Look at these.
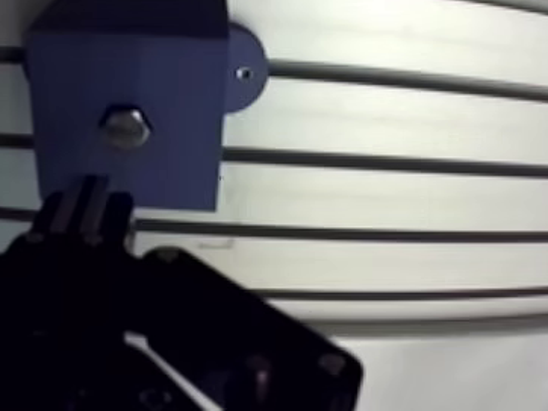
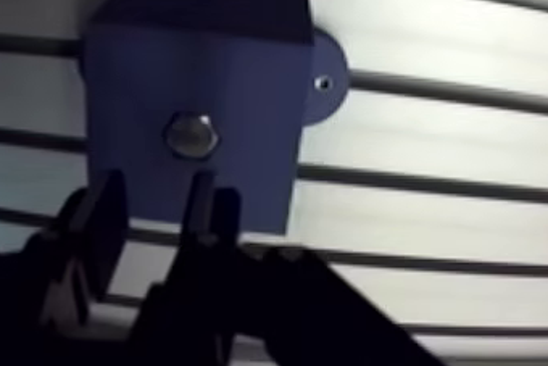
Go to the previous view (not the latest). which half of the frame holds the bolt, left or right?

left

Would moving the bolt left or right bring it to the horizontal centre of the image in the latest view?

right

